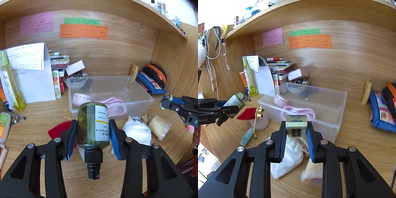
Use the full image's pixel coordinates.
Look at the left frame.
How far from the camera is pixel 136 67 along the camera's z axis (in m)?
0.451

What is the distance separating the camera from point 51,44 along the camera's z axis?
30.1 cm

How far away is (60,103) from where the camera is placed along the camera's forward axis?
0.317m

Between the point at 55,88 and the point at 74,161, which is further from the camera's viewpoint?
the point at 55,88

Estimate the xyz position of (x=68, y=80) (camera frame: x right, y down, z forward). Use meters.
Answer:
(-0.105, -0.064, 0.303)

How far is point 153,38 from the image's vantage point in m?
0.407

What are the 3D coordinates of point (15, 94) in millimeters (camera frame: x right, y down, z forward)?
(-281, -14, 226)

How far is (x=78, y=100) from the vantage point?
26.1cm

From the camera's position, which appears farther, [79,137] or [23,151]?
[79,137]

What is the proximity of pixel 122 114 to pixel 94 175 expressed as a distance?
21.6 centimetres

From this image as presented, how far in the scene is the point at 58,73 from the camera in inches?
11.16

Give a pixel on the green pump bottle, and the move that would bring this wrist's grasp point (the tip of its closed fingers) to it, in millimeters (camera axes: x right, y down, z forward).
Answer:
(93, 124), offset (1, -6, -31)

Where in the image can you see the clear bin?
(139, 97)

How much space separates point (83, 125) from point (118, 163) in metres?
0.162

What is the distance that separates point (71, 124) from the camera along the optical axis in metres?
0.101

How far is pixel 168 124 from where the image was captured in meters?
0.207

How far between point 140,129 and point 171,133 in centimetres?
18.6

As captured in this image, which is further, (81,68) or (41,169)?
(81,68)

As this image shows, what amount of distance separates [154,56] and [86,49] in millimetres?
412
